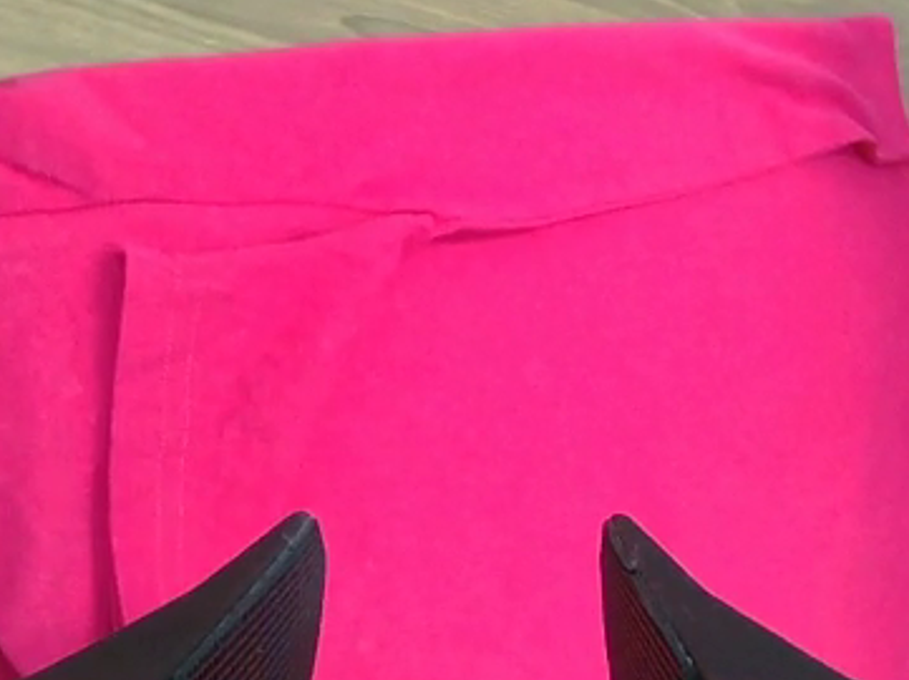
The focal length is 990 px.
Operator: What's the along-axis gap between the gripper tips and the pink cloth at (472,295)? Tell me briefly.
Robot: Roughly 18.8 cm ahead of the tips.
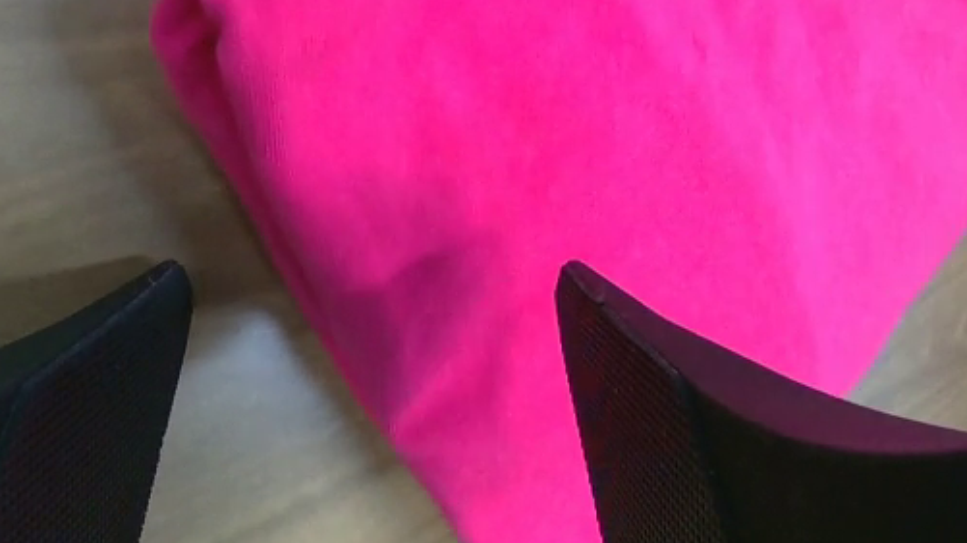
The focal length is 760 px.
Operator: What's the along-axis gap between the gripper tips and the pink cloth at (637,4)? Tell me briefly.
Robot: Roughly 7.7 cm ahead of the tips.
